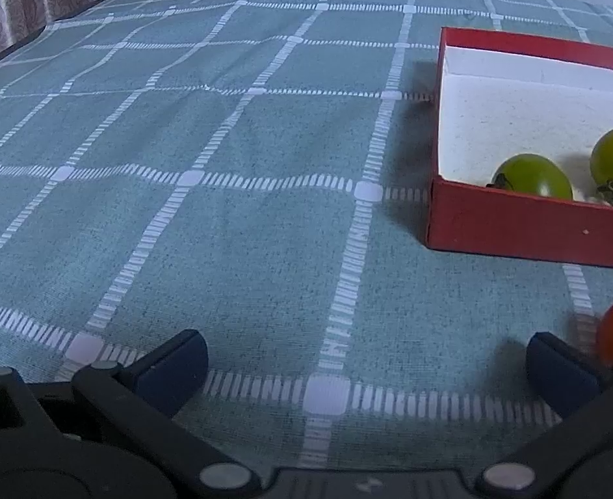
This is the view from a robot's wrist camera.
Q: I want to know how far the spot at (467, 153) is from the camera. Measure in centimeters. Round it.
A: Roughly 24 cm.
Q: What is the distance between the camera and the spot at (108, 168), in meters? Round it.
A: It's roughly 0.25 m from the lens.
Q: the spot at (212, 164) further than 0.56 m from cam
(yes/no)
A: No
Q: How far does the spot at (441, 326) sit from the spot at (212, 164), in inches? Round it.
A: It comes to 6 in.
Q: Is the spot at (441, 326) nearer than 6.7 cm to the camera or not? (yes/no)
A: No
